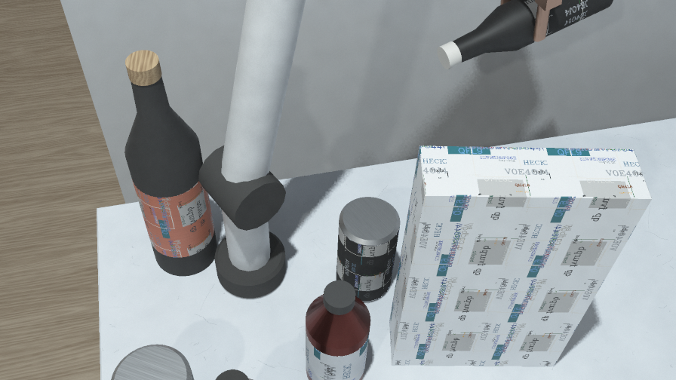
point-to-point distance the can at pixel [367, 246]–the box at pixel [508, 250] (meters):
0.175
3D dist the spot at [505, 351] to the bottle at pixel [167, 174] (meters):
0.402
the spot at [7, 166] ↔ the spot at [91, 266] distance (meters):
0.475
deeper object, the bottle at pixel [167, 174] vs the box at pixel [508, 250]:
bottle
the spot at [388, 55] z-depth (meters):
1.169
